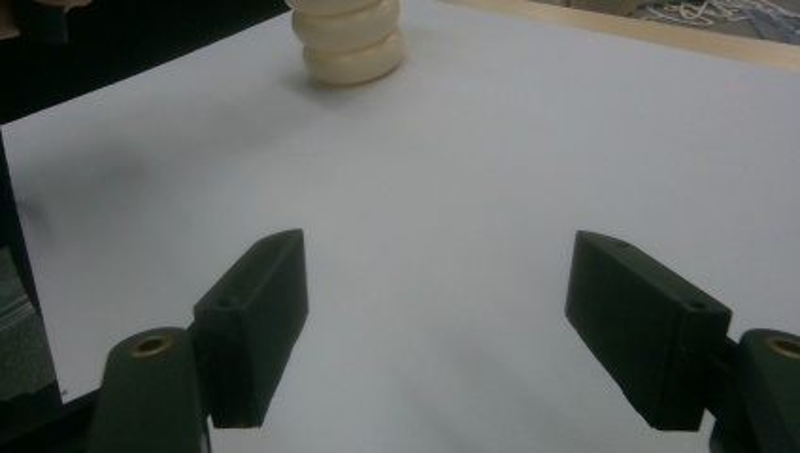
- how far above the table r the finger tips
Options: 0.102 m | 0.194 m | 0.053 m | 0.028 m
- 0.102 m
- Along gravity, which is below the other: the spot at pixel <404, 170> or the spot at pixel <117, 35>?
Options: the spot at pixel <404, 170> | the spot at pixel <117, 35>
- the spot at pixel <404, 170>
